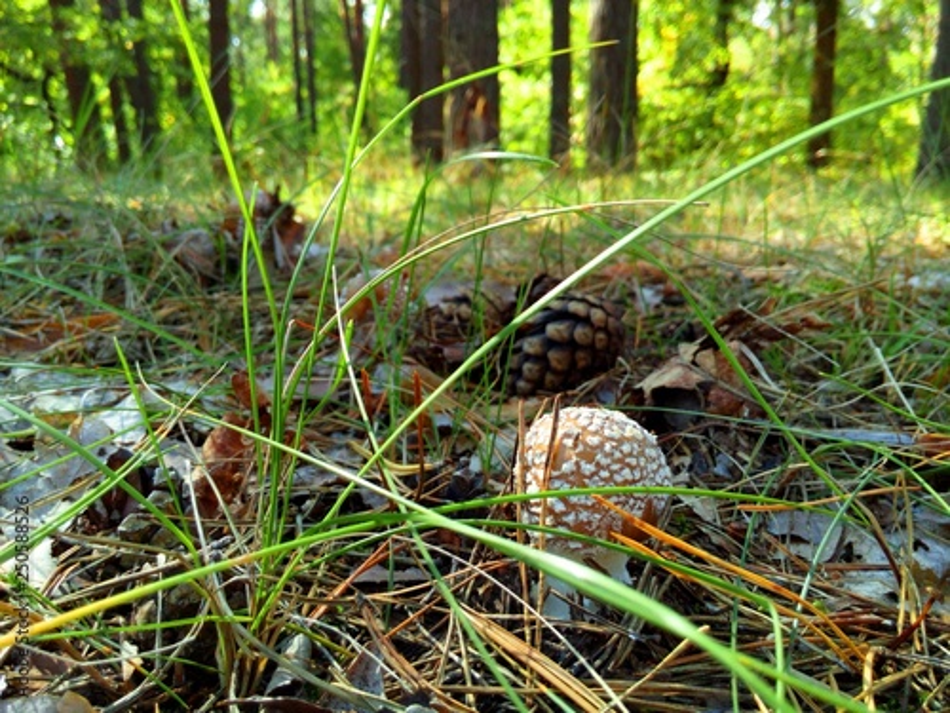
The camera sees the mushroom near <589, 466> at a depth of 9.0 inches.
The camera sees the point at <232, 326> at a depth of 13.9 inches.
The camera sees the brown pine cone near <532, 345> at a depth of 12.4 inches.
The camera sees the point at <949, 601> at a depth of 8.9 inches.
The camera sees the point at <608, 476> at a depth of 9.0 inches.
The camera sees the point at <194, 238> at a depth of 15.3 inches.
